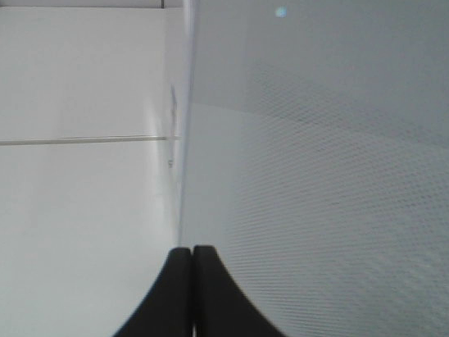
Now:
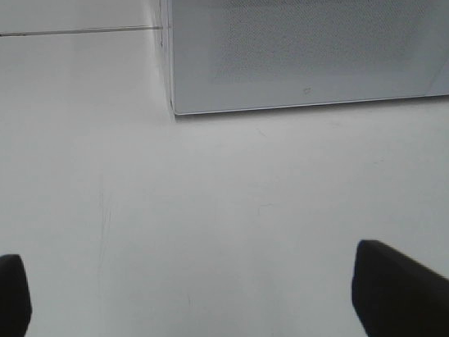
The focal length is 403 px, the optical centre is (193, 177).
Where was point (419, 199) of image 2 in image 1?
out of view
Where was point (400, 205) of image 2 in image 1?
out of view
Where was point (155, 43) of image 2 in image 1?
[159, 160]
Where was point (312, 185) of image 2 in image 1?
out of view
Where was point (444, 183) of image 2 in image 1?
out of view
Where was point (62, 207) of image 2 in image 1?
out of view
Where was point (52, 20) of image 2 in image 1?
[23, 124]
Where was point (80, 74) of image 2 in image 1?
[48, 205]
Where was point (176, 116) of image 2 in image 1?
hidden
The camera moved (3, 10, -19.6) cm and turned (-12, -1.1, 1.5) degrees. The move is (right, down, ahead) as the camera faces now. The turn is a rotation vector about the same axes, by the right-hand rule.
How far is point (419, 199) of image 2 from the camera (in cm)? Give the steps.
Match in image 1: out of view, so can't triangulate
Estimated depth ≈ 44.6 cm
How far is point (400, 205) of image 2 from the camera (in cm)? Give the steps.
Match in image 1: out of view, so can't triangulate
Estimated depth ≈ 44.0 cm
